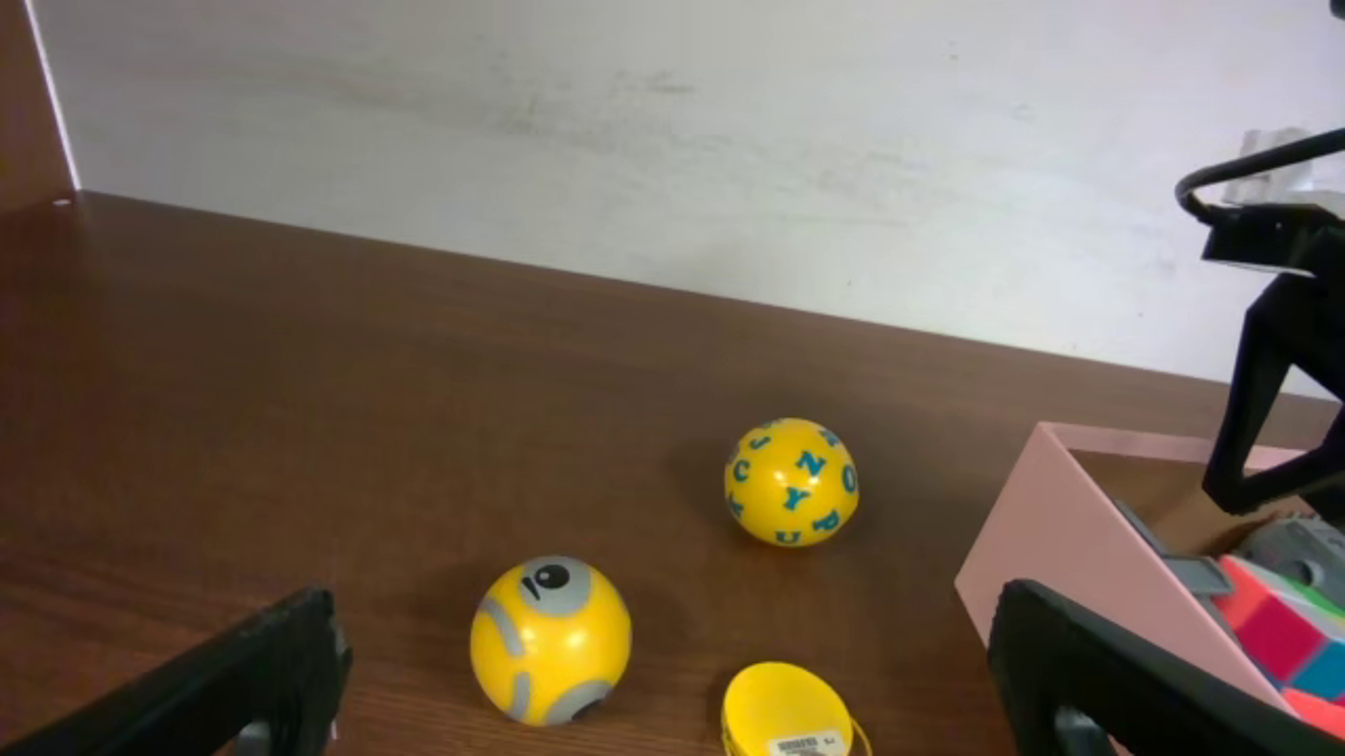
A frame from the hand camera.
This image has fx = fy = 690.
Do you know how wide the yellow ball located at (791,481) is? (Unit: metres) 0.06 metres
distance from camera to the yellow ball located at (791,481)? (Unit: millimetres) 318 millimetres
